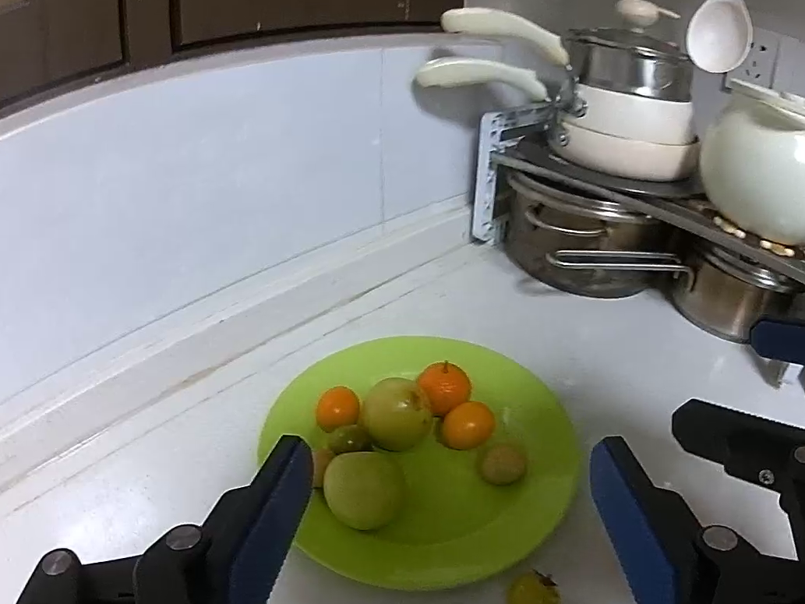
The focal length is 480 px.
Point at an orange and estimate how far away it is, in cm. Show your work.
Position in the image: (471, 421)
Opposite edges: (441, 425), (495, 425)
Size in the image = 495 − 441 = 54 px
True size ≈ 3.7 cm
Depth = focal length × true size / size in the image = 480 × 3.7 / 54 = 32.9 cm
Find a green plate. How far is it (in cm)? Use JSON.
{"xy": [458, 530], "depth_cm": 27.6}
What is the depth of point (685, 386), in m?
0.397
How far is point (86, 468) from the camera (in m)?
0.281
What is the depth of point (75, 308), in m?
0.276
